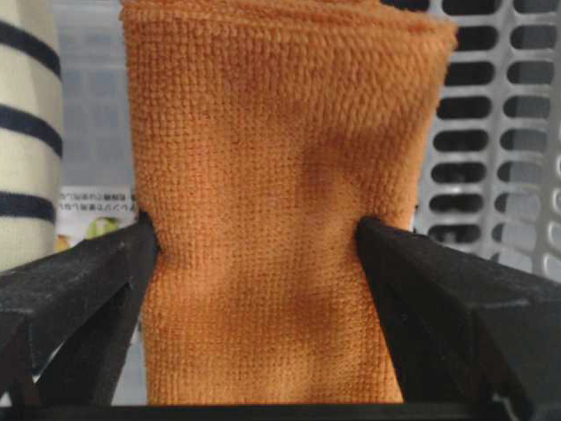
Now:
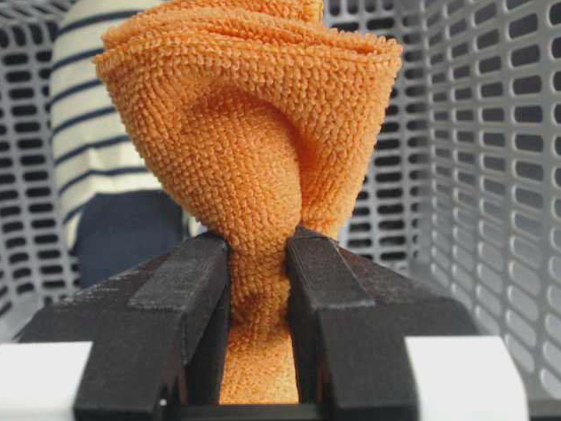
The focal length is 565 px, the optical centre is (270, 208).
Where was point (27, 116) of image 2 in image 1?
out of view
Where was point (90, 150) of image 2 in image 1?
out of view
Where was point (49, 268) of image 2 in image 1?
out of view
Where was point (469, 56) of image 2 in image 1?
out of view
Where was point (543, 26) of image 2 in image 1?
out of view
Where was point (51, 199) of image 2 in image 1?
out of view
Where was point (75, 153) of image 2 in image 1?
out of view
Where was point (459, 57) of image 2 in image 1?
out of view
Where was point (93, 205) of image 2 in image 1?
out of view
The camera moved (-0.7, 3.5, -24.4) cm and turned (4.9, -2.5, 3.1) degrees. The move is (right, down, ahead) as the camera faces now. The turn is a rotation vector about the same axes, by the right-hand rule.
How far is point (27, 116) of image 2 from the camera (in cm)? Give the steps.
Same point in image 1: out of view, so can't triangulate
Depth ~ 46.4 cm
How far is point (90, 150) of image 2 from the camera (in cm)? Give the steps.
Same point in image 1: out of view, so can't triangulate
Depth ~ 34.8 cm
